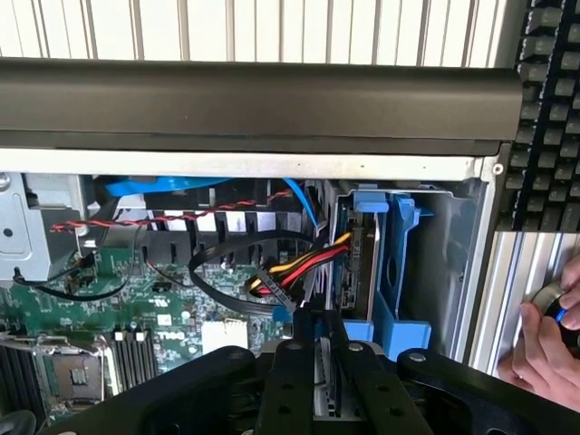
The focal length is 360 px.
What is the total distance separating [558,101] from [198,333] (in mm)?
383

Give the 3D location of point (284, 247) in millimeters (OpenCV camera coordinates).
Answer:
(-4, 19, 255)

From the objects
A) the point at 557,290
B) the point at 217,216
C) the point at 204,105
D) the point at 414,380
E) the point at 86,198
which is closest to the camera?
the point at 414,380

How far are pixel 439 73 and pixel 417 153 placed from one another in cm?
3.5

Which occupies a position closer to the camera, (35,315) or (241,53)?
(241,53)

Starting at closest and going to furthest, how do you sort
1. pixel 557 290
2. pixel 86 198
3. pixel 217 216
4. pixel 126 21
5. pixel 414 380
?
1. pixel 414 380
2. pixel 86 198
3. pixel 217 216
4. pixel 126 21
5. pixel 557 290

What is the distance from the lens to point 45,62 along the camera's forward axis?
15.3cm

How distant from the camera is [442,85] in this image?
0.15 meters

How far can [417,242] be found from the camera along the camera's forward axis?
0.822 feet

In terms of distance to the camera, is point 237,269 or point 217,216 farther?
point 237,269

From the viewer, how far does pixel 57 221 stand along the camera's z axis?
0.830 ft

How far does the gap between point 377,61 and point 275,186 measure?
165 mm

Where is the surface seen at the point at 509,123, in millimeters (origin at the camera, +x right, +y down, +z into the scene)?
(96, -43, 154)

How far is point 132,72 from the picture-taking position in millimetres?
151

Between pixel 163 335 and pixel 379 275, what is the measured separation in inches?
9.47

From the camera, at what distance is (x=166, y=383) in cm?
8.6

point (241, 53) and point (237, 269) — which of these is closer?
point (241, 53)

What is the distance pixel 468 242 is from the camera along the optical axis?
18.7 cm

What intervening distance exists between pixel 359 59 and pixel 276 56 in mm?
72

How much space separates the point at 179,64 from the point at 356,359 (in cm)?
13.6

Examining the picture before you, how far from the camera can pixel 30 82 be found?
0.15 meters

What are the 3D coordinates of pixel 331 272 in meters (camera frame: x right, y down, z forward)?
(0.023, 0.029, 0.201)

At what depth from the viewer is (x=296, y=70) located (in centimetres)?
15.2
